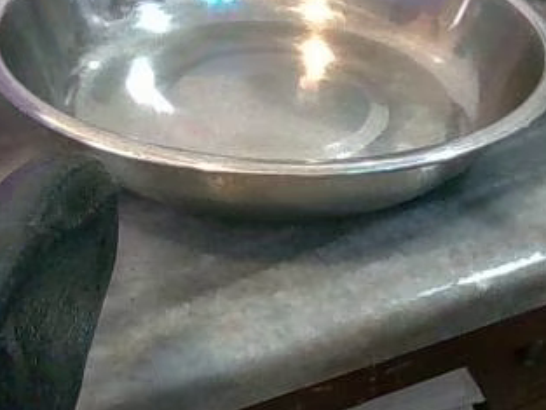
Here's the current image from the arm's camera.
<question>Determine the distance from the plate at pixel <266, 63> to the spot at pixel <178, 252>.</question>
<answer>0.091 m.</answer>
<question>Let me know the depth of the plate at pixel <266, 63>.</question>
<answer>0.233 m.</answer>
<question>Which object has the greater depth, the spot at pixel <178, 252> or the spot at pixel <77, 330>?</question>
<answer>The spot at pixel <178, 252>.</answer>
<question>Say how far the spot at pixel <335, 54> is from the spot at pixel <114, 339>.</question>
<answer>0.130 m.</answer>
